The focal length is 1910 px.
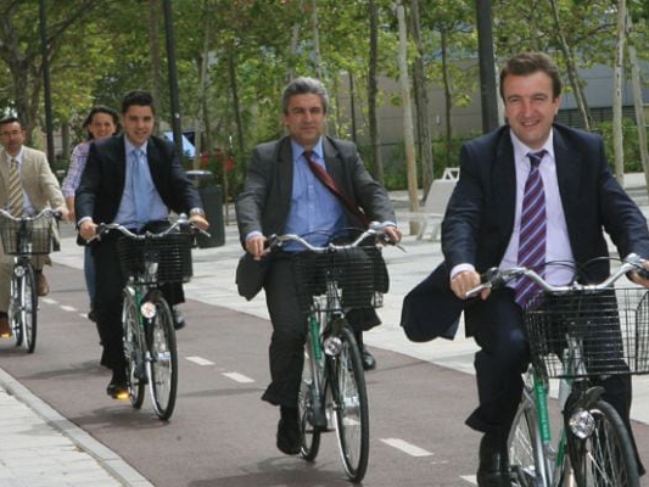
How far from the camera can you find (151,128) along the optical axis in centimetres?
1078

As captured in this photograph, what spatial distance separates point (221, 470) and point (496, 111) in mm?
7945

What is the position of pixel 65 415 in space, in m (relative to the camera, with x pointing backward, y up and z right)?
(-10.79, -0.98, -1.47)

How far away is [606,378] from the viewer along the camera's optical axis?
5.44 m

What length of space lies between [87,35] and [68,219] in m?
41.6

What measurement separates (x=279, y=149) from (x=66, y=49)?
4995cm

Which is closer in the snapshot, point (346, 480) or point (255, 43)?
point (346, 480)

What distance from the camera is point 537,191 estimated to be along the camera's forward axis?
5858 millimetres

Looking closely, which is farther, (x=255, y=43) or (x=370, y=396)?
(x=255, y=43)

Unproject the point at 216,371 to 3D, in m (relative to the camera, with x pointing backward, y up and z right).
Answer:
(-12.80, -0.86, -0.73)

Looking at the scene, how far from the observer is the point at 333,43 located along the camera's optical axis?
47.2m

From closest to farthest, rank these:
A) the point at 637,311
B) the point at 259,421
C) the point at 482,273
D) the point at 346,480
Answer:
1. the point at 637,311
2. the point at 482,273
3. the point at 346,480
4. the point at 259,421

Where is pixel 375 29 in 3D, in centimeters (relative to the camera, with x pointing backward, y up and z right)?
(-3585, 402, 96)

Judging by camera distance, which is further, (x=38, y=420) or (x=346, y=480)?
(x=38, y=420)

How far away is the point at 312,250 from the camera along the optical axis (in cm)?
777

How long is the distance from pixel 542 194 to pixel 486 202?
0.18 metres

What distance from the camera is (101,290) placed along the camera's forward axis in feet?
36.1

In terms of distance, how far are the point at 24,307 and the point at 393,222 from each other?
7.10 metres

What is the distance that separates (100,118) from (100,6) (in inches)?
1426

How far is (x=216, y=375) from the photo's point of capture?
12567mm

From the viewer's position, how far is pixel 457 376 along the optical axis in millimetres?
11605

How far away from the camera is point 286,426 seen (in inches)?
337

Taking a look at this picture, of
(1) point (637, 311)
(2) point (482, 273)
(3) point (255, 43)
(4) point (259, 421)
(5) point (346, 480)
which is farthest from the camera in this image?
(3) point (255, 43)
